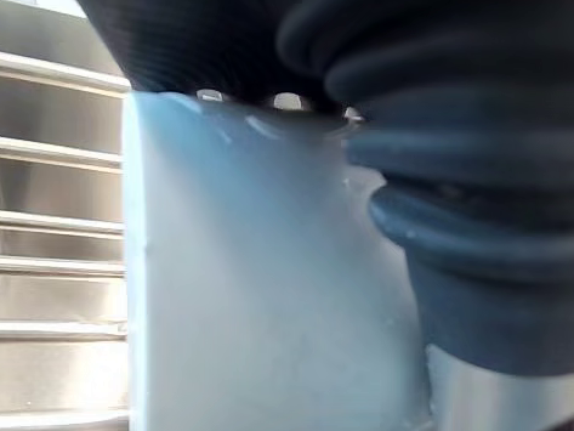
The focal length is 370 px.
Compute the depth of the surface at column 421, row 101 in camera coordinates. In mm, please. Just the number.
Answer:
54
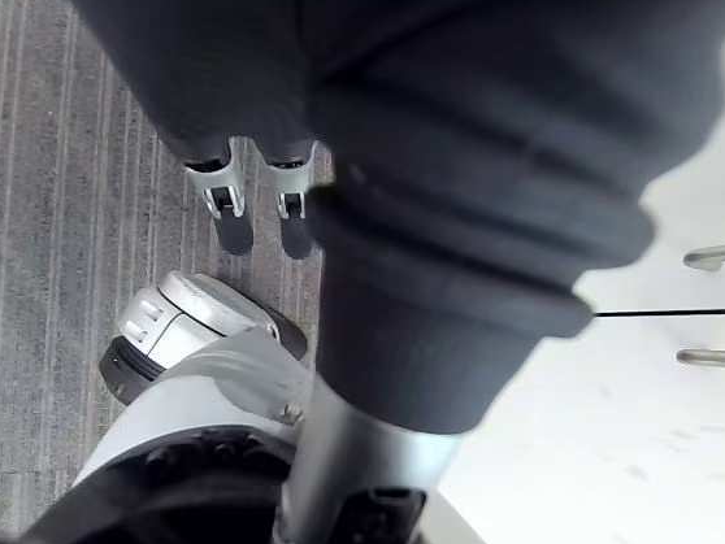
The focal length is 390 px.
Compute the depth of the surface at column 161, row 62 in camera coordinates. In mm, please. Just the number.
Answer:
72
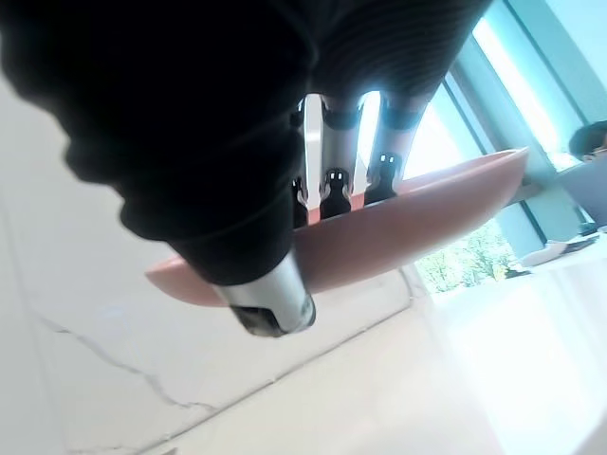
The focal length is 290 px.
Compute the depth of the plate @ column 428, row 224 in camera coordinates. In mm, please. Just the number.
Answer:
86
